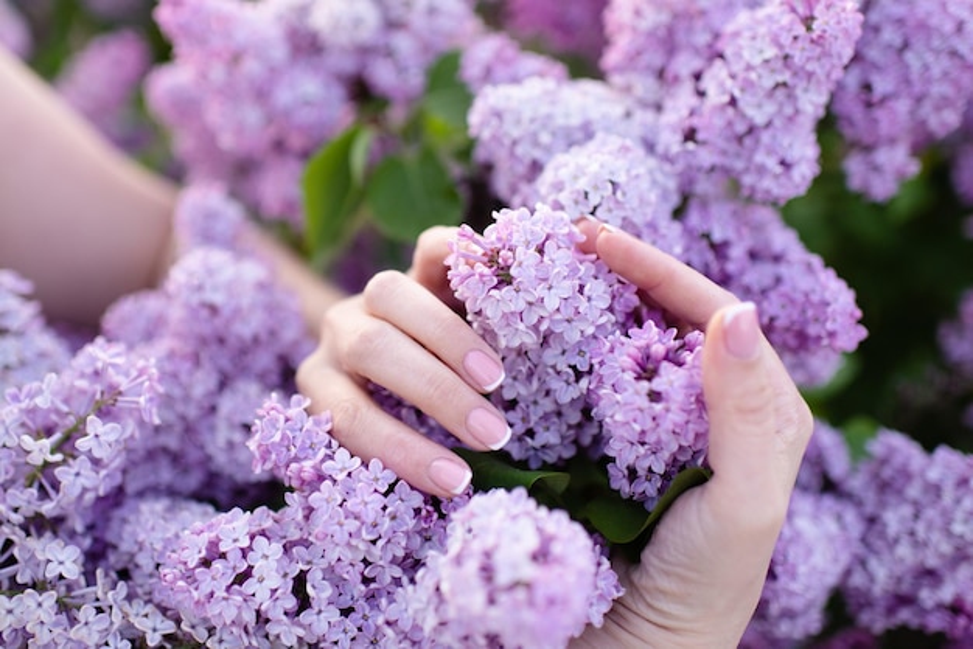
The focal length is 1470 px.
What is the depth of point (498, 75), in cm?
53.2
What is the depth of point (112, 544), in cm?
46.4
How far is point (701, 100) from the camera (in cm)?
47.0
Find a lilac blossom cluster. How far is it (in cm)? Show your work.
Position in the image: (714, 246)
Endpoints: (564, 152), (860, 339)
Span in the image = √((860 − 564)² + (339 − 152)²) = 350 px
Real span ≈ 11.0 cm
Distance from the camera = focal length × real span / span in the image = 1470 × 11.0 / 350 = 46.2 cm
